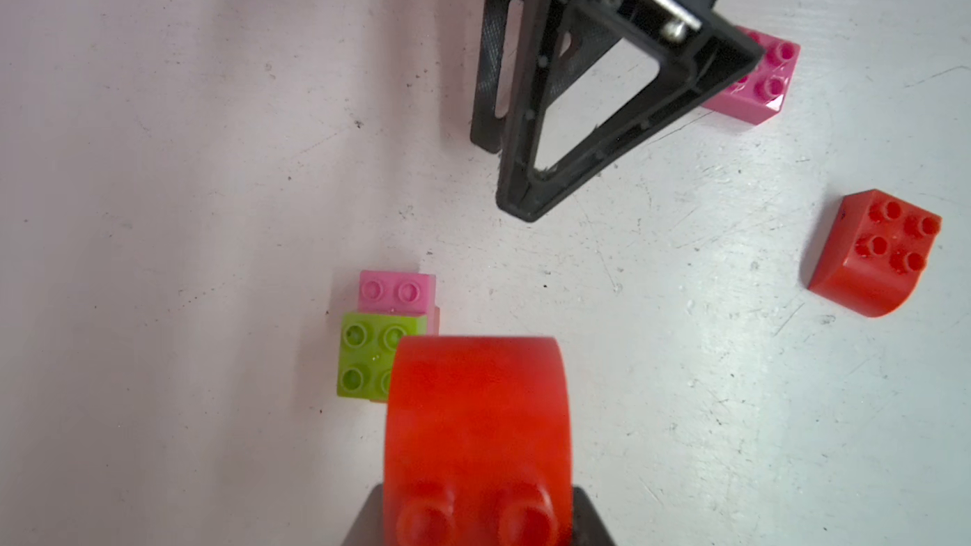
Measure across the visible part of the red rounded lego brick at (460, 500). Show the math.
Actual size ≈ 3.0 cm
Edge pixels: (384, 500), (571, 500)
Size in the image = 571 - 384 = 187 px
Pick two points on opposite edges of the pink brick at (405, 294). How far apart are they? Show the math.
Actual size ≈ 3.3 cm
Edge pixels: (358, 291), (433, 296)
Size in the image = √((433 - 358)² + (296 - 291)²) = 75 px
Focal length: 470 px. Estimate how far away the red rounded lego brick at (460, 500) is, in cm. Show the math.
Distance from the camera = focal length · actual size / size in the image = 470 · 3.0 / 187 = 7.5 cm
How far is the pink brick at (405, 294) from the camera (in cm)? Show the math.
Distance from the camera = focal length · actual size / size in the image = 470 · 3.3 / 75 = 20.7 cm
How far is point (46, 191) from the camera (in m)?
0.262
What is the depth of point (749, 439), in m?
0.226
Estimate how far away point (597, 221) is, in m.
0.236
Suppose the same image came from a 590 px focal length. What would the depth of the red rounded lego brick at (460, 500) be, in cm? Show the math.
Distance from the camera = focal length · actual size / size in the image = 590 · 3.0 / 187 = 9.5 cm
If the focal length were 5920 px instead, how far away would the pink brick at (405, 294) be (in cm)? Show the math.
Distance from the camera = focal length · actual size / size in the image = 5920 · 3.3 / 75 = 260.5 cm
